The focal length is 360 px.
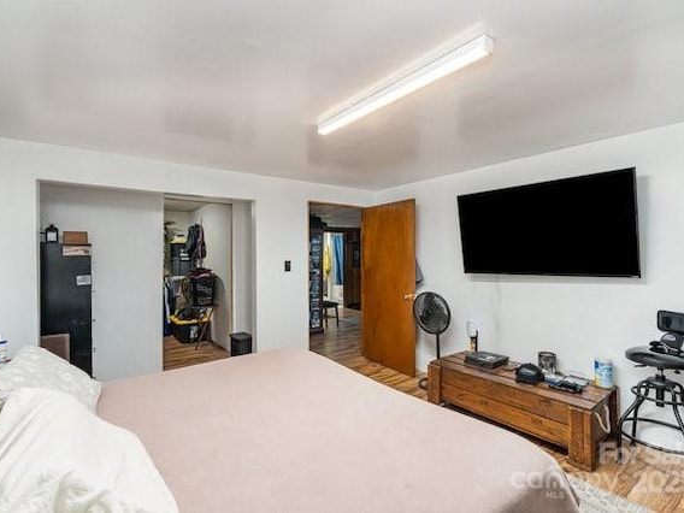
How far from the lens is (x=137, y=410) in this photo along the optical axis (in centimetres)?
166

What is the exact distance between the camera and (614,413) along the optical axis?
2.72 meters

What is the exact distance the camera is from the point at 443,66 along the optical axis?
1660 millimetres

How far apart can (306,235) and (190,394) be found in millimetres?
2652

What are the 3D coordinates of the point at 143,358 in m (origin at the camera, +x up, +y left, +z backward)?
(-1.13, 2.20, -4.02)

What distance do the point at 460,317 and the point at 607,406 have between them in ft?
5.11

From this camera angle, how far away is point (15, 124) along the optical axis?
8.10ft

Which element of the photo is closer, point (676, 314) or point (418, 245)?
point (676, 314)

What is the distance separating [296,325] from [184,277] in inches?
107

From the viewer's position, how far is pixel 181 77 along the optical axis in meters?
1.85

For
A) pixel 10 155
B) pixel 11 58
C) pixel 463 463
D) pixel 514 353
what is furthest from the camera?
pixel 514 353

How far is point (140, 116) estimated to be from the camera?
2.34 metres

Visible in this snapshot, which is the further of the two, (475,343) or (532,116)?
(475,343)

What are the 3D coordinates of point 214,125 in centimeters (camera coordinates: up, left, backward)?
(91, 88, -252)

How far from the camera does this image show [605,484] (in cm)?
224

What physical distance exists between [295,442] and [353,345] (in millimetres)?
4437

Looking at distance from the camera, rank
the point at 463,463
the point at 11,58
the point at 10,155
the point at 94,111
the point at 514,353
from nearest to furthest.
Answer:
the point at 463,463
the point at 11,58
the point at 94,111
the point at 10,155
the point at 514,353

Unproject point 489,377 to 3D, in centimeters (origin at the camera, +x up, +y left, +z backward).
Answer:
(-99, -120, -299)

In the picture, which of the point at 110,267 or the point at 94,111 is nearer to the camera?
the point at 94,111

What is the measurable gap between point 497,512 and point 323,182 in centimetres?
380

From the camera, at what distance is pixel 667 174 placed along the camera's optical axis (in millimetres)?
2618

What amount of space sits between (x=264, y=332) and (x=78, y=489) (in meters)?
3.27

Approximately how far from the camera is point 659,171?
2.65 meters
